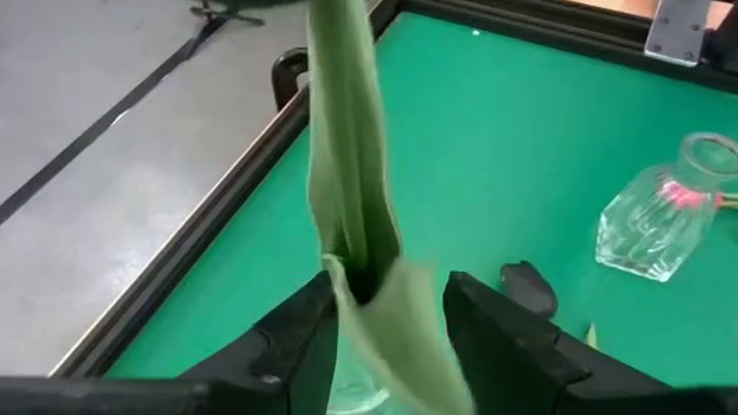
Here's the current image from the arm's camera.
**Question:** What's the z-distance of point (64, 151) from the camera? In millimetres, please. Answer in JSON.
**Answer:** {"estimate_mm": 1594}

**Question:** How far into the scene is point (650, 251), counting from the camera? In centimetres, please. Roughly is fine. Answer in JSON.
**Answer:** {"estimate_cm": 33}

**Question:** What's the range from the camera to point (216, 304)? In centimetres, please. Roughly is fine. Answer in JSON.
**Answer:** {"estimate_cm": 34}

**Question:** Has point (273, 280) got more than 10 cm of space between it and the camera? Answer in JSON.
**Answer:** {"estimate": true}

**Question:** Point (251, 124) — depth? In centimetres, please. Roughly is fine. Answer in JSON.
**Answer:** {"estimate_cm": 165}

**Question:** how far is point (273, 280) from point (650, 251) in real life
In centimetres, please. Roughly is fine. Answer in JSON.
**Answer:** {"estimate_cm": 28}

